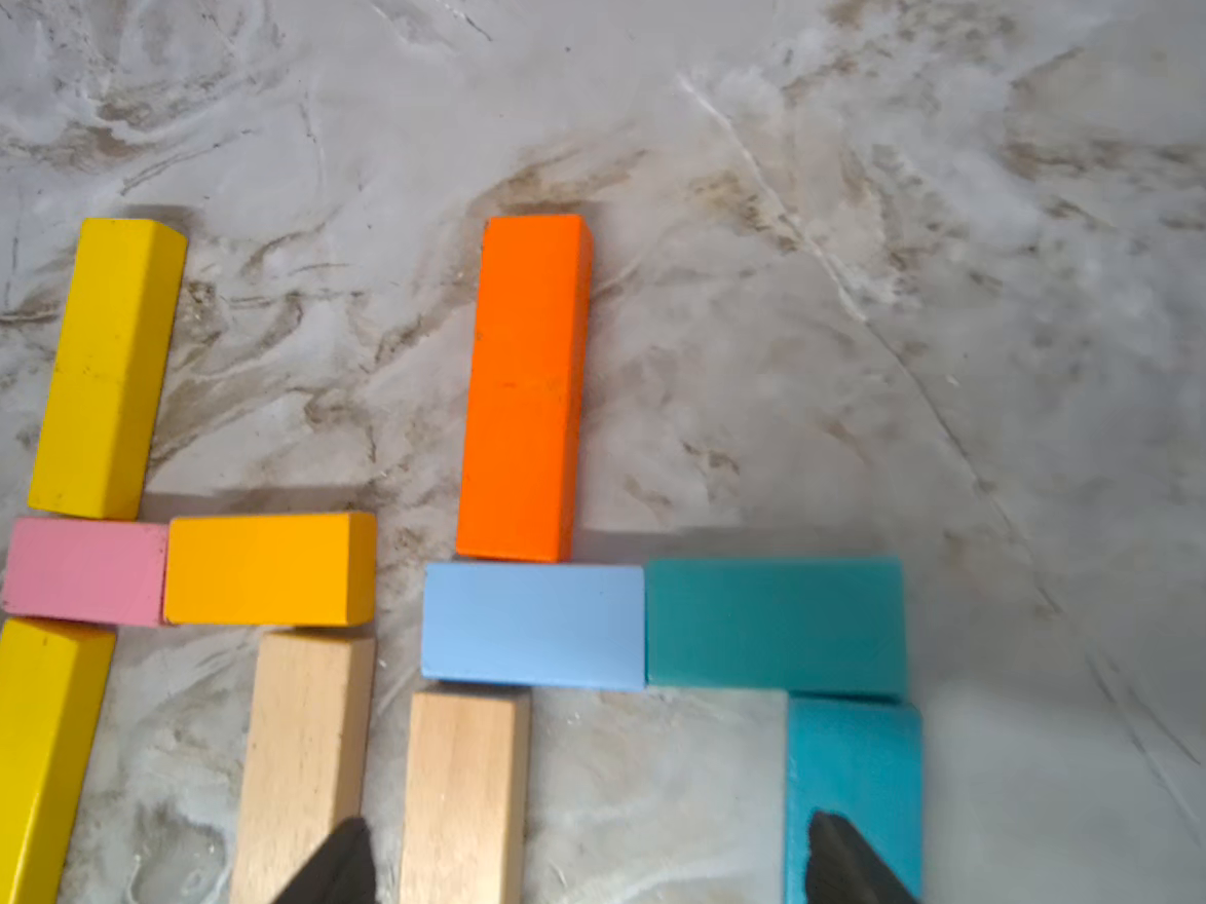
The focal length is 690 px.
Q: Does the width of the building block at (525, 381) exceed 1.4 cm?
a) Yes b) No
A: a)
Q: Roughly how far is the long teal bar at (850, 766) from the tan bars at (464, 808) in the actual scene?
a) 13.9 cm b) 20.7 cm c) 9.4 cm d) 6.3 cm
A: c)
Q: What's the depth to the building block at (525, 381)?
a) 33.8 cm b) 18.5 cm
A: b)
